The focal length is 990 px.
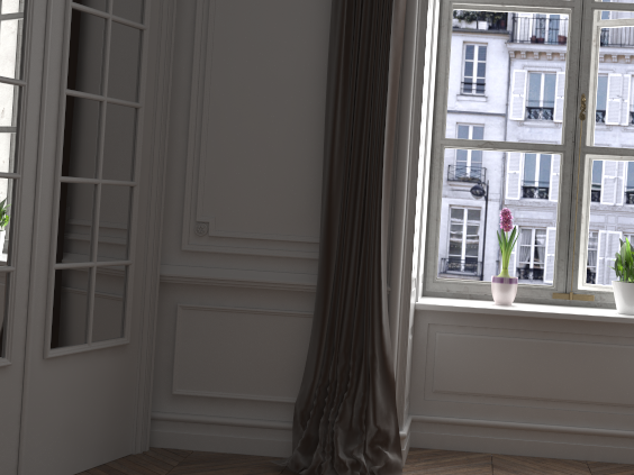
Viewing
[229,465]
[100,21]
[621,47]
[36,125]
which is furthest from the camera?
[621,47]

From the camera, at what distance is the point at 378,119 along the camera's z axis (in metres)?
4.30

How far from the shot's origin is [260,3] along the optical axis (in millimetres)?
4480

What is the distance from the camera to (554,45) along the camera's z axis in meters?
7.72

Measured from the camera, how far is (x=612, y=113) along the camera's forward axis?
7.63 metres

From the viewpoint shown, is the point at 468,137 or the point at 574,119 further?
the point at 468,137

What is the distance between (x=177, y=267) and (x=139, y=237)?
258 millimetres

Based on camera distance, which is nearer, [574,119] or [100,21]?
[100,21]

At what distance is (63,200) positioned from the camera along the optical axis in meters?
3.92

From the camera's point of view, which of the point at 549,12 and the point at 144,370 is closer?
the point at 144,370

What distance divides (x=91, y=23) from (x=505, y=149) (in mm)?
2120

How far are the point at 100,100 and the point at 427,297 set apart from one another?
6.33 feet

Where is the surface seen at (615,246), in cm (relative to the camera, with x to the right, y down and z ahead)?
(235, 7, 766)

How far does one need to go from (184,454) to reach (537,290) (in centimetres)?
188

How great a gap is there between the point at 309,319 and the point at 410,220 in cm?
63

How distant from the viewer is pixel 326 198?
14.2 ft

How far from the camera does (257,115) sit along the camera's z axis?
4494mm

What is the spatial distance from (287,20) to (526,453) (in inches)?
90.4

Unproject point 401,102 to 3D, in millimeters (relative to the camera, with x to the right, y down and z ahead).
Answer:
(373, -594, 4339)

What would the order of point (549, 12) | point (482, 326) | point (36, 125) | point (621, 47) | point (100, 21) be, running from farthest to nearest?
point (621, 47) → point (549, 12) → point (482, 326) → point (100, 21) → point (36, 125)

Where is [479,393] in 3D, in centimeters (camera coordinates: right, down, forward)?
(77, 74, 471)

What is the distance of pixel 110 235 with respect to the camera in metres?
4.20

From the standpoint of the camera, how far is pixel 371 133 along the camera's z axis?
4305 mm
